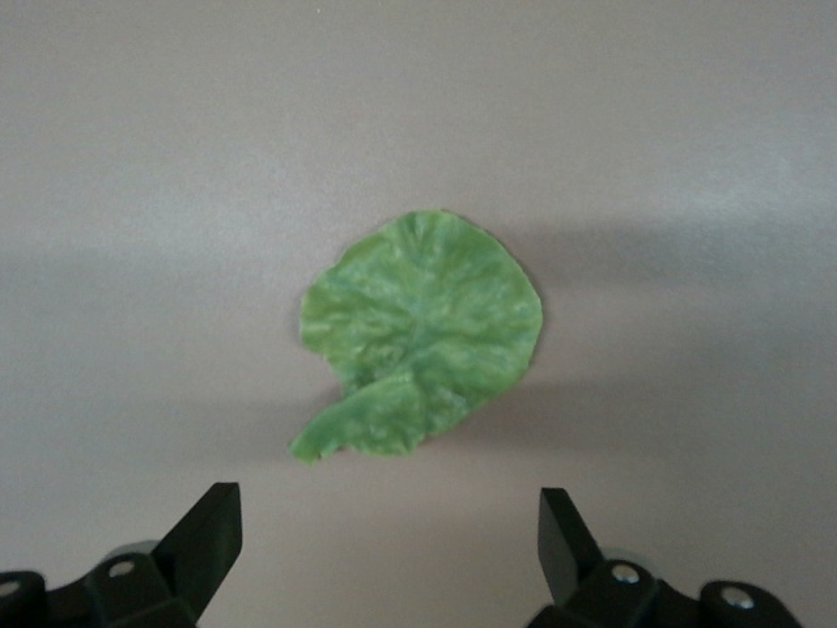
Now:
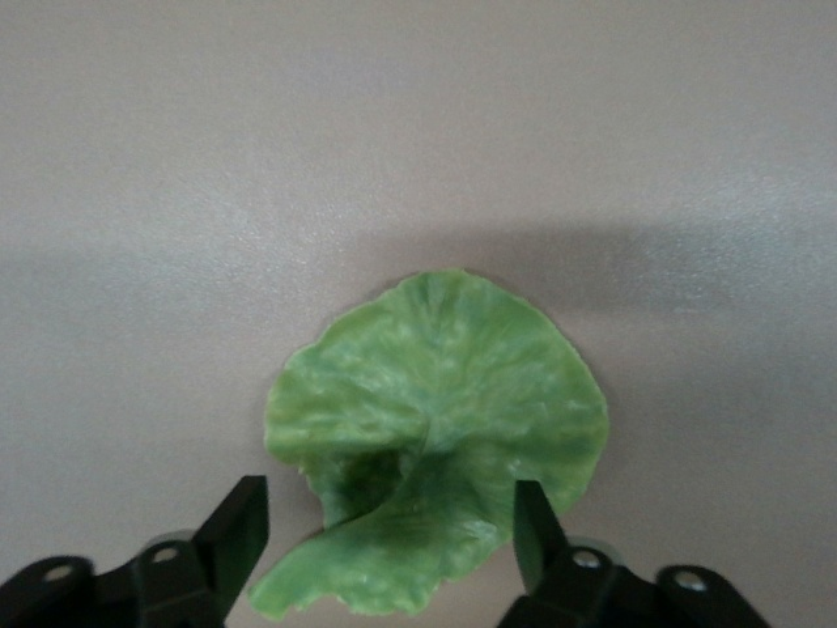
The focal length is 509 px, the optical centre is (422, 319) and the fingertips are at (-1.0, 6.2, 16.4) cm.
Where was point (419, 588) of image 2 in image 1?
[409, 437]
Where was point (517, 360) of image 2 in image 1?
[479, 275]
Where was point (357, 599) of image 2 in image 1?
[365, 446]
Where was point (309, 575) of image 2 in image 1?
[331, 429]
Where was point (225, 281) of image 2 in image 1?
[269, 221]
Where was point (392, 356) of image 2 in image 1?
[390, 272]
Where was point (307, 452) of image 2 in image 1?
[329, 342]
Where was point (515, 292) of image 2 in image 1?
[477, 225]
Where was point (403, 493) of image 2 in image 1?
[397, 370]
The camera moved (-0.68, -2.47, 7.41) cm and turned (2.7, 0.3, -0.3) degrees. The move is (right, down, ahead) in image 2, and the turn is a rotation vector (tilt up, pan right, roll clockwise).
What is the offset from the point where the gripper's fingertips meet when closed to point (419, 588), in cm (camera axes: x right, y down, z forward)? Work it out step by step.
In image 1: (409, 437)
Lens distortion: small
With the camera's turn undone = (409, 437) rotated by (-2.7, -0.3, 0.3) degrees = (405, 463)
Shift in y = 463 - 588 = -125 px
Pixels from centre = 463 - 319 = 144 px
Depth = (focal length * move down - pixels from centre * move ahead) / shift = (509 * (-2.47) - 144 * 7.41) / (-125) = (-1257.23 - 1067.04) / (-125) = -2324.27 / (-125) = 18.6 cm
Right of the camera = (x - centre x) * depth / focal length = (419 - 422) * 18.6 / 509 = -0.1 cm
Down from the camera = (y - centre y) * depth / focal length = (588 - 319) * 18.6 / 509 = 9.8 cm
From the fingertips = (right, down, depth) - fingertips = (-0.1, 9.8, 18.6) - (-1.0, 6.2, 16.4) = (0.9, 3.6, 2.2) cm
If I closed now, would that point be between the fingertips? no
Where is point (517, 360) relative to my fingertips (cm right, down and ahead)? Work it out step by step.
In image 1: (479, 275)
Lens distortion: small
With the camera's turn undone = (479, 275) rotated by (-2.7, -0.3, 0.3) degrees = (476, 299)
Shift in y = 299 - 360 = -61 px
Pixels from centre = 299 - 319 = -20 px
Depth = (focal length * move down - pixels from centre * move ahead) / shift = (509 * (-2.47) - (-20) * 7.41) / (-61) = (-1257.23 - (-148.2)) / (-61) = -1109.03 / (-61) = 18.2 cm
Right of the camera = (x - centre x) * depth / focal length = (517 - 422) * 18.2 / 509 = 3.4 cm
Down from the camera = (y - centre y) * depth / focal length = (360 - 319) * 18.2 / 509 = 1.5 cm
From the fingertips = (right, down, depth) - fingertips = (3.4, 1.5, 18.2) - (-1.0, 6.2, 16.4) = (4.4, -4.7, 1.8) cm
If I closed now, would that point be between the fingertips? no
